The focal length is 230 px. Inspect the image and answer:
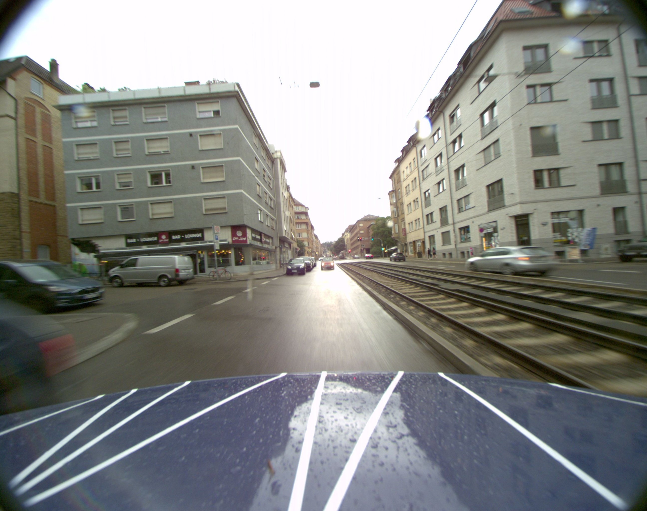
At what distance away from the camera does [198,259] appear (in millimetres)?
19071

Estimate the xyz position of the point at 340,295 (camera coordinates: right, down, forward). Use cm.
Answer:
(67, 159, 958)

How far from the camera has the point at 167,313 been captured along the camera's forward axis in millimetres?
7391

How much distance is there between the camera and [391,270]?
65.2 ft

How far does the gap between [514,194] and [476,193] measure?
5079 millimetres

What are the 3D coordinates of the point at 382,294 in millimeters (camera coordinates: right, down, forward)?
(2336, 1497, 9252)

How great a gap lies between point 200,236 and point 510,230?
26717mm

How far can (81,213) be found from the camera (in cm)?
1941

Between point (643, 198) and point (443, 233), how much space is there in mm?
16068

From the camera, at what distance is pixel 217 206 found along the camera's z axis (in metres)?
19.3

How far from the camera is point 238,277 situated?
19.0m

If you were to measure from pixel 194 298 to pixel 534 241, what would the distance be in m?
24.8

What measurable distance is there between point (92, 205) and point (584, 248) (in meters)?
38.6

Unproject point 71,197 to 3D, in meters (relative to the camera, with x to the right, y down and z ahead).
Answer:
(-21.55, -5.16, 19.34)

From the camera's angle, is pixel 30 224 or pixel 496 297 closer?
pixel 496 297

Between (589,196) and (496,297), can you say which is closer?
(496,297)

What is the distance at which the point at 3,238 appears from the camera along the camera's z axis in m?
19.4

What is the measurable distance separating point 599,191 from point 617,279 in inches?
591

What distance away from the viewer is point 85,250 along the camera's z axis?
1956 centimetres

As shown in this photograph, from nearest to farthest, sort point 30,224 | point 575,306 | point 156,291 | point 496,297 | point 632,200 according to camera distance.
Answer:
1. point 575,306
2. point 496,297
3. point 156,291
4. point 632,200
5. point 30,224

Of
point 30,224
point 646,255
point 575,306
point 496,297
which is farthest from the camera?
point 30,224

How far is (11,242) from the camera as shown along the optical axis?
19378 mm

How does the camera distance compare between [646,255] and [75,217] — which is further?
[75,217]
